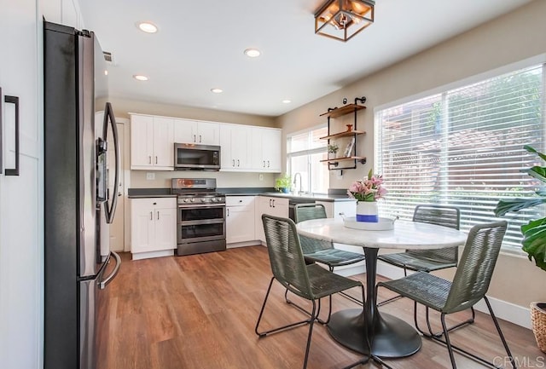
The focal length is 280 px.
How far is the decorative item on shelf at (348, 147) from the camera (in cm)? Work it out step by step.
Endpoints: (353, 137), (346, 157)
Physical span ≈ 29.0 cm
Span in pixels = √((353 - 346)² + (157 - 137)²) = 21 px
Distance from the camera = focal length · physical span / span in pixels = 280 · 29.0 / 21 = 386.7 cm
